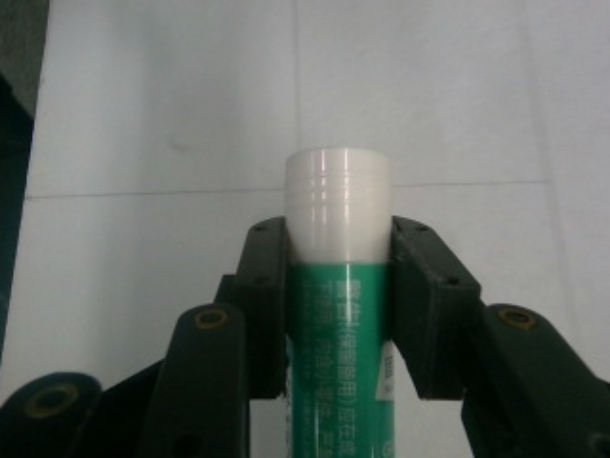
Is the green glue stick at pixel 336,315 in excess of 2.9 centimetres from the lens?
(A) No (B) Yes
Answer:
(B) Yes
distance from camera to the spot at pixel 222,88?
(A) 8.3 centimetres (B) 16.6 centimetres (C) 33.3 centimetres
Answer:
(B) 16.6 centimetres
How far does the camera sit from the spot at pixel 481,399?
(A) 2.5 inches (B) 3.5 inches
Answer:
(A) 2.5 inches
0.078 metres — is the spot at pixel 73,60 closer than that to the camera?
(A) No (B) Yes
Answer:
(A) No
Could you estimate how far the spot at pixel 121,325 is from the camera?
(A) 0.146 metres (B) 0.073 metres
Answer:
(A) 0.146 metres
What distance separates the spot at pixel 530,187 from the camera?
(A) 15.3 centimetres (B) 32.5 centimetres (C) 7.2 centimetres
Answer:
(A) 15.3 centimetres
